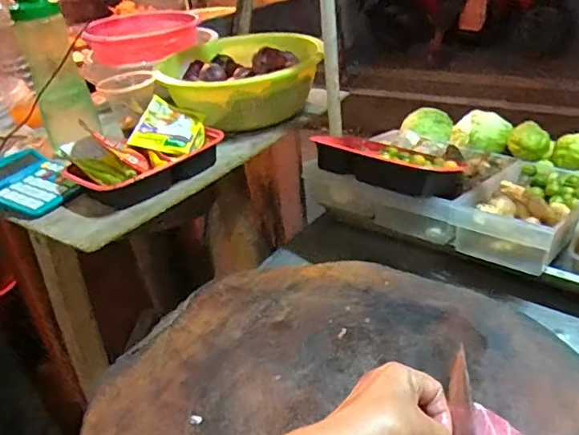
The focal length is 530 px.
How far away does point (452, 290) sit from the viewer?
0.612 m

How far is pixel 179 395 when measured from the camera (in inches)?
19.91

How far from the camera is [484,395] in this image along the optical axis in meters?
0.477

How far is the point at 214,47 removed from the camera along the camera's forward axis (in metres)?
1.032

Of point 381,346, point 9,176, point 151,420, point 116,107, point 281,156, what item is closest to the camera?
point 151,420

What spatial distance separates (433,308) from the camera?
1.881 feet

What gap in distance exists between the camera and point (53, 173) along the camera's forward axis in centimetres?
80.1

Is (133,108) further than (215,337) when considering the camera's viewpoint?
Yes

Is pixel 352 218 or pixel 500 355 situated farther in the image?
pixel 352 218

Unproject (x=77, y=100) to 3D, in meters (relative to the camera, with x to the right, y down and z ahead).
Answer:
(-0.358, -0.197, 0.903)

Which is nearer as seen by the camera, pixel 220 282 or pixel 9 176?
pixel 220 282

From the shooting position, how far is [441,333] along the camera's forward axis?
21.18 inches

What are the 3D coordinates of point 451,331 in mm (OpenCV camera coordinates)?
(163, 115, 540)

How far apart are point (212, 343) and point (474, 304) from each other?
28.6 centimetres

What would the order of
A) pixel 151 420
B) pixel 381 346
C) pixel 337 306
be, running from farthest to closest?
pixel 337 306 → pixel 381 346 → pixel 151 420

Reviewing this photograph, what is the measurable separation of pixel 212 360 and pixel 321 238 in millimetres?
423

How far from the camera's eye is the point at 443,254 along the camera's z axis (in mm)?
810

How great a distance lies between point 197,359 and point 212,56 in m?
0.675

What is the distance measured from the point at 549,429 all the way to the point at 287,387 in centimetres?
22.8

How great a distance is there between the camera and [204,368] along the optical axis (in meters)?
0.528

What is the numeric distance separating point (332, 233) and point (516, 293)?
0.310 m

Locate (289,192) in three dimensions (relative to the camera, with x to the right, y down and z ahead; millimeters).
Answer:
(1, -84, 1779)

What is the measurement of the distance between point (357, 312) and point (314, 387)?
0.357 feet
